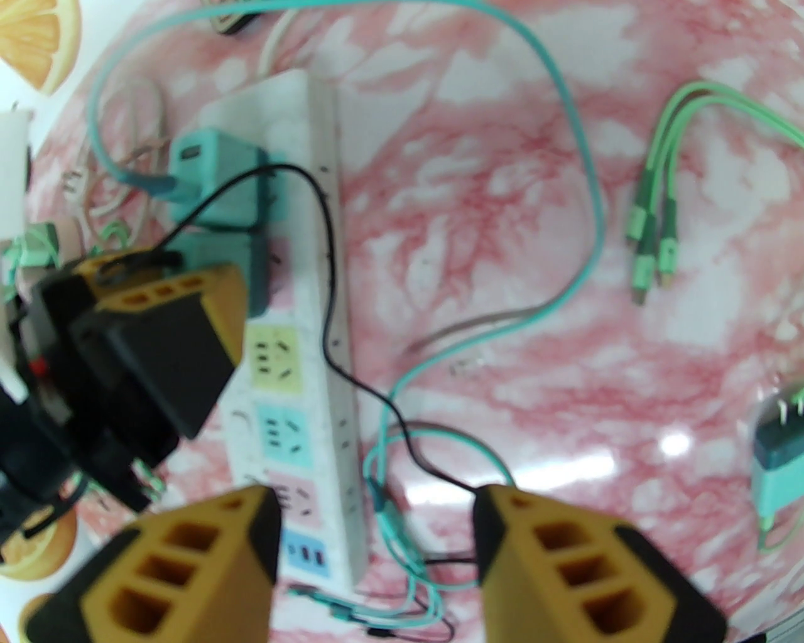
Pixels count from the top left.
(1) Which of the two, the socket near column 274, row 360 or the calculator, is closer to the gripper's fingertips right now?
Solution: the socket
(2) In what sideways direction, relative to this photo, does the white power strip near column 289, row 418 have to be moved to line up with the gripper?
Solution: right
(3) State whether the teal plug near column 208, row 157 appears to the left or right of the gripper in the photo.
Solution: left
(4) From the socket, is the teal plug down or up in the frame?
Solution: up
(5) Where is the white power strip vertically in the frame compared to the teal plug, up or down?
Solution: down
